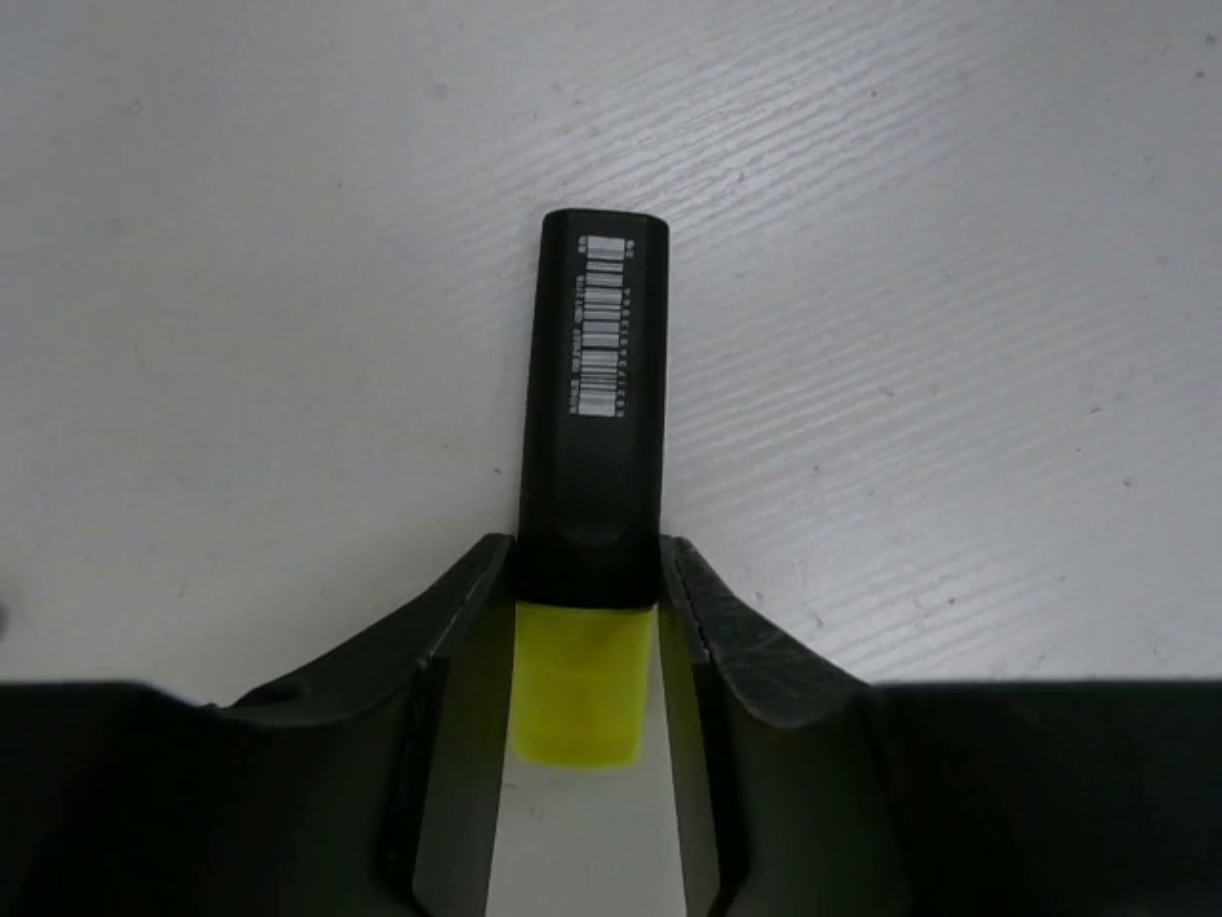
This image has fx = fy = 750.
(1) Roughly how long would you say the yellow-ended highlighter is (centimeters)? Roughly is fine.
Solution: 11 cm.
